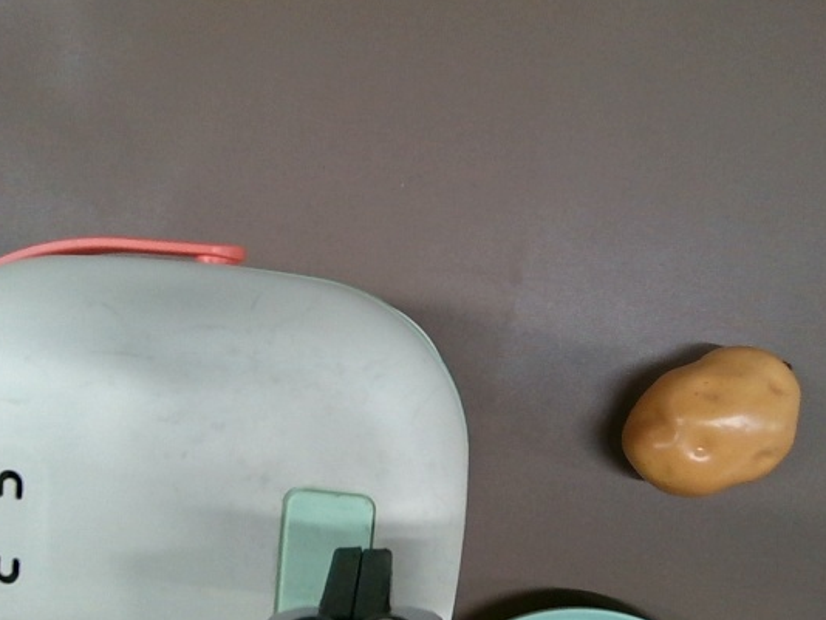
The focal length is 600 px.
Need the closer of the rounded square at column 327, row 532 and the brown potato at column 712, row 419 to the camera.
The rounded square
